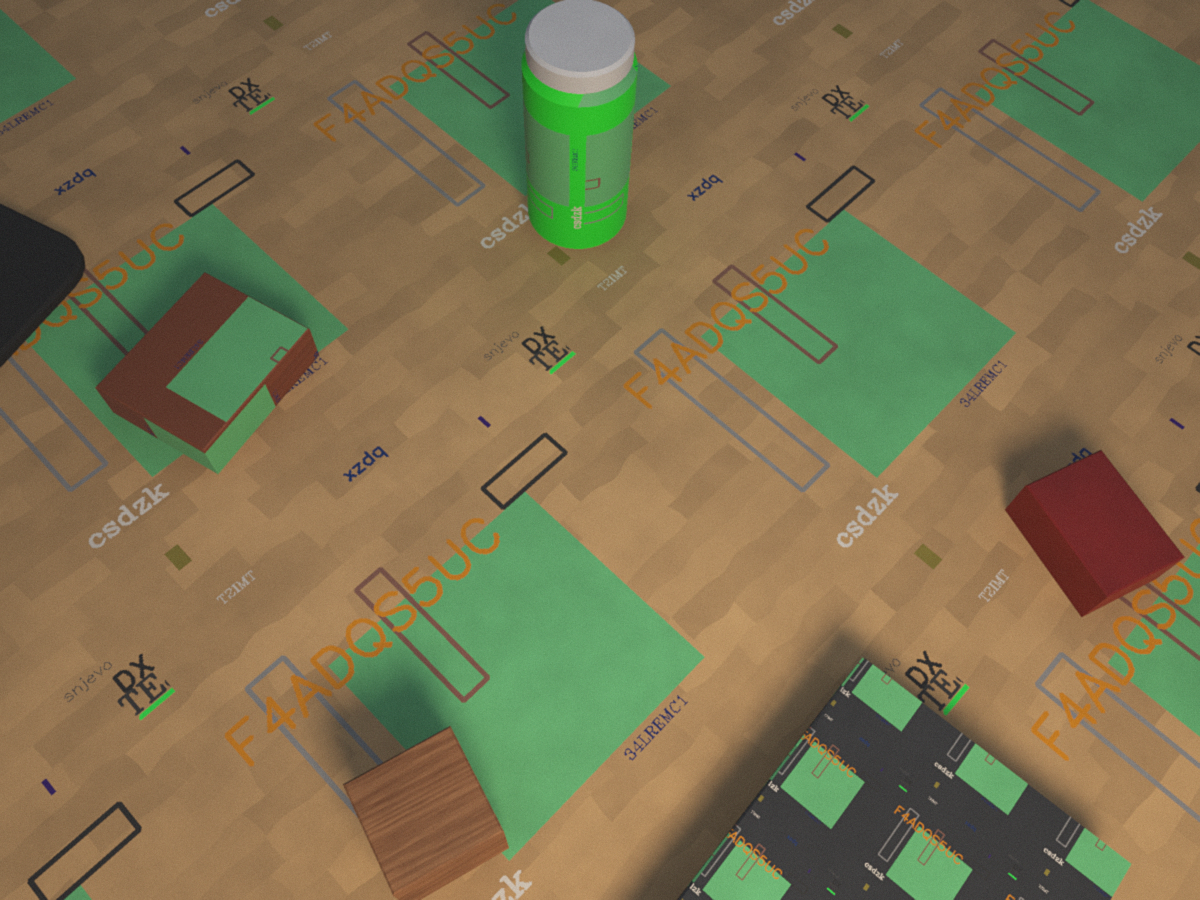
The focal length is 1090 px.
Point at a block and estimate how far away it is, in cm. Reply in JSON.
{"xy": [1092, 532], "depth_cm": 57.3}
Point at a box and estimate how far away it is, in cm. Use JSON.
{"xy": [209, 371], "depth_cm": 60.8}
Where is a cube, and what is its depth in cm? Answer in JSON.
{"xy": [426, 816], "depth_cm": 47.9}
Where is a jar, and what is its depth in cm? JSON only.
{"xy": [578, 121], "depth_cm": 58.7}
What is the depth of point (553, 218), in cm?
66.3
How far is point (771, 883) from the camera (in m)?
0.491
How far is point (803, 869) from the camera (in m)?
0.494
